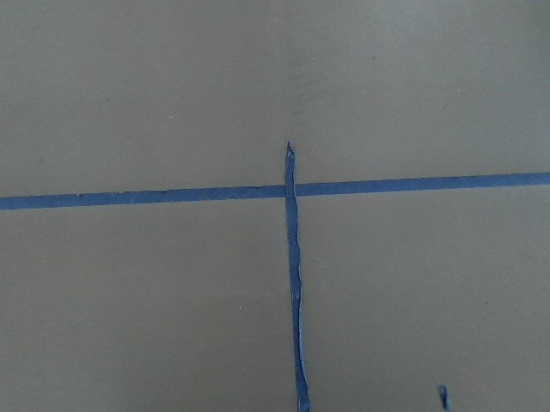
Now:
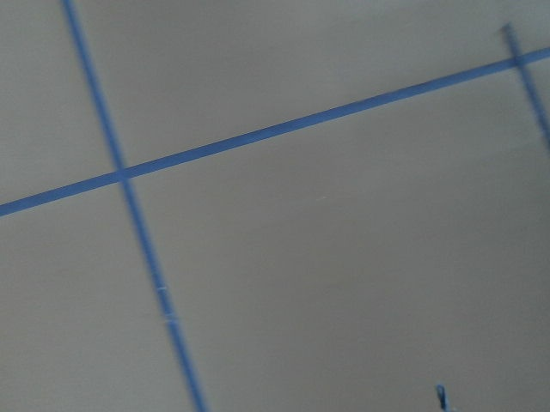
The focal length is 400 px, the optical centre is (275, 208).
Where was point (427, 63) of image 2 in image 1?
[177, 168]
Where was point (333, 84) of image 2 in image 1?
[55, 166]
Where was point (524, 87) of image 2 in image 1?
[288, 224]
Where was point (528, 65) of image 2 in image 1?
[298, 198]
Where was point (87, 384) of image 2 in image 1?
out of view
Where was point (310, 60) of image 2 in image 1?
[39, 132]
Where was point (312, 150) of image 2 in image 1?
[4, 237]
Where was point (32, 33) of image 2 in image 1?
out of view
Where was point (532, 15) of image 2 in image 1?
[325, 140]
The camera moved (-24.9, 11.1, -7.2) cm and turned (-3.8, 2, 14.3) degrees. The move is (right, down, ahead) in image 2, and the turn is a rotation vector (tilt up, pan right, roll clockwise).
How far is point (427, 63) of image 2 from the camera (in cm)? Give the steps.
In image 1: (177, 168)
Lens distortion: small
Corrected for the turn = (177, 168) rotated by (3.8, -2, -14.3) degrees = (151, 168)
Disparity in x = 151 - 427 = -276 px
Pixels from centre = 151 - 275 = -124 px
Depth = (focal length * move right - pixels from centre * move ahead) / disparity = (400 * (-24.9) - (-124) * (-7.2)) / (-276) = (-9960 - 892.8) / (-276) = -10852.8 / (-276) = 39.3 cm
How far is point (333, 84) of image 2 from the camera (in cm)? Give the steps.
In image 1: (55, 166)
Lens distortion: small
Corrected for the turn = (55, 166) rotated by (3.8, -2, -14.3) degrees = (28, 197)
Disparity in x = 28 - 333 = -305 px
Pixels from centre = 28 - 275 = -247 px
Depth = (focal length * move right - pixels from centre * move ahead) / disparity = (400 * (-24.9) - (-247) * (-7.2)) / (-305) = (-9960 - 1778.4) / (-305) = -11738.4 / (-305) = 38.5 cm
